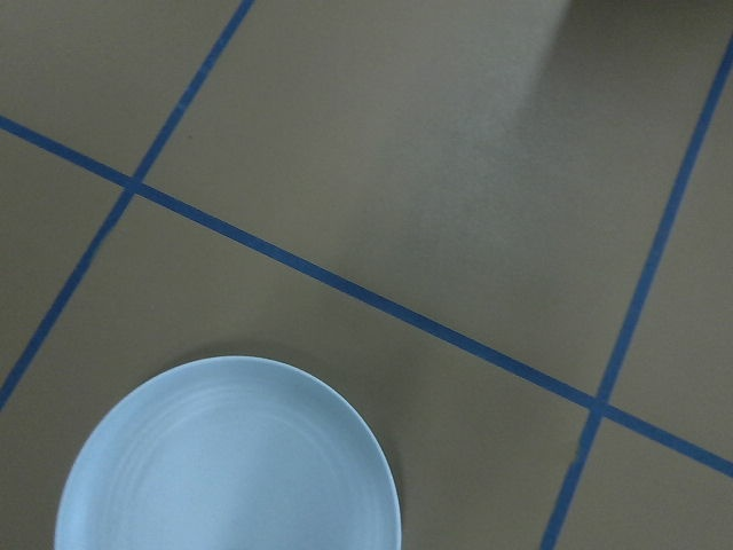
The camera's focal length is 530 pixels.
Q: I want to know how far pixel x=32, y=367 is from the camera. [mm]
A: 402 millimeters, roughly.
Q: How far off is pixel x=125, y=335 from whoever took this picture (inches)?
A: Looks like 16.0 inches.
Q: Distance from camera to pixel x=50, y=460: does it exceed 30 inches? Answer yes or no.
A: No
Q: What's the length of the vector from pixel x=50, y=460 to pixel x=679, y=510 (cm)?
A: Roughly 46.1 centimeters.
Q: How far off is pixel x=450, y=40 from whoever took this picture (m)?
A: Roughly 0.465 meters from the viewpoint.
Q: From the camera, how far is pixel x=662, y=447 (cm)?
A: Looks like 39.3 centimeters.
